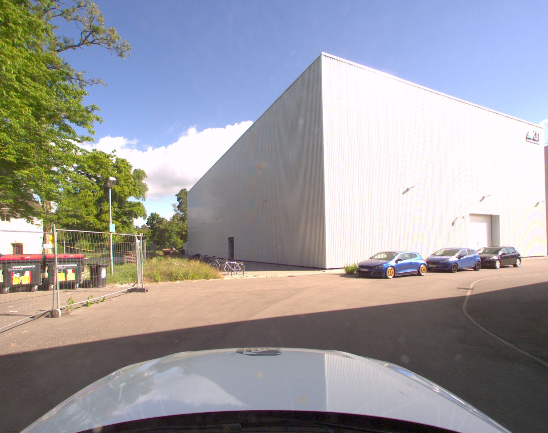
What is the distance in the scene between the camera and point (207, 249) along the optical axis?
151ft

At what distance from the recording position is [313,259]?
19.4 m

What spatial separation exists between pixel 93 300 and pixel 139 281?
122 inches

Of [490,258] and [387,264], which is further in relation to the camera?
[490,258]

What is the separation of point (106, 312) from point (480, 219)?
32.5m

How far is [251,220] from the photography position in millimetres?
29337

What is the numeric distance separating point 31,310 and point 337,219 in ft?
54.3

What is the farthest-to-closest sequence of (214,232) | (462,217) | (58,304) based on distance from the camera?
1. (214,232)
2. (462,217)
3. (58,304)

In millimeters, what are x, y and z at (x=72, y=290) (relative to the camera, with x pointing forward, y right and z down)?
(9852, -7788, 2804)

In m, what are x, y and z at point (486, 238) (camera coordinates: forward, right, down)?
(28.36, 20.65, 2.25)

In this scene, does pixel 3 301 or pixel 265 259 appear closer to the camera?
pixel 3 301

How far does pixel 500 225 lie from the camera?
28621 mm

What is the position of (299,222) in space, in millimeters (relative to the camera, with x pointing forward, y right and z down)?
(21238, 1861, 452)

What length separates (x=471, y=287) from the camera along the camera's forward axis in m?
11.4

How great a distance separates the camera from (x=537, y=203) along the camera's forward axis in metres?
32.3

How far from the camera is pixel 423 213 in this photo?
2325 centimetres

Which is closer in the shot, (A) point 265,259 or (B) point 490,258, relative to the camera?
(B) point 490,258

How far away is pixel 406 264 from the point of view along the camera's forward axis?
14.6 metres

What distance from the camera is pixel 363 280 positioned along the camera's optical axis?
513 inches

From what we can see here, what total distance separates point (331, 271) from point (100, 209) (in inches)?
1848

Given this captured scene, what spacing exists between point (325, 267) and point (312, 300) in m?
10.6

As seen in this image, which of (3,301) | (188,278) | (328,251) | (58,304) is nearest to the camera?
(58,304)

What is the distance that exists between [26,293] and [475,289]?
16.9 m
